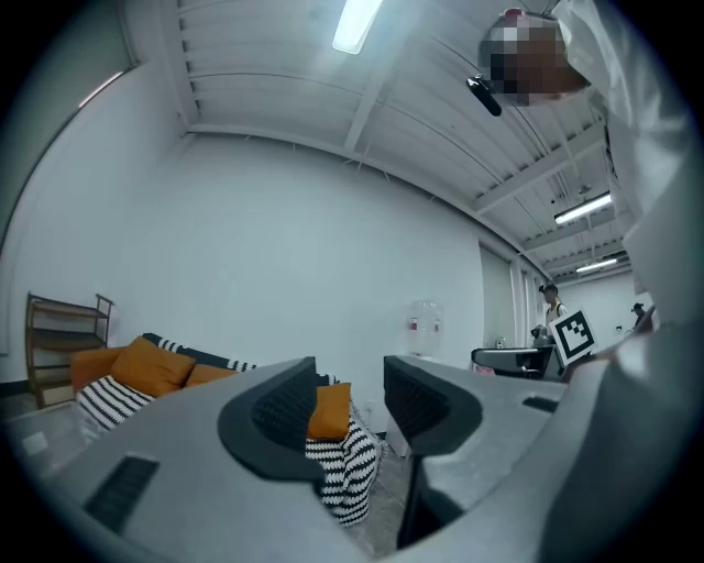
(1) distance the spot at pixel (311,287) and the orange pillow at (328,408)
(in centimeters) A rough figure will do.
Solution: 81 centimeters
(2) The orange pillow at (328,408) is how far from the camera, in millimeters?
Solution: 764 millimeters
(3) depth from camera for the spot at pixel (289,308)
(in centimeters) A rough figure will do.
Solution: 115 centimeters
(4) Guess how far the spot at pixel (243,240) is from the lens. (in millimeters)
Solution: 1158 millimeters
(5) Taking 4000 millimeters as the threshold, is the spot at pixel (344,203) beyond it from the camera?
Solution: No
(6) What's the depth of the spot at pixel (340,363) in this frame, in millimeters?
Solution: 1159 millimeters
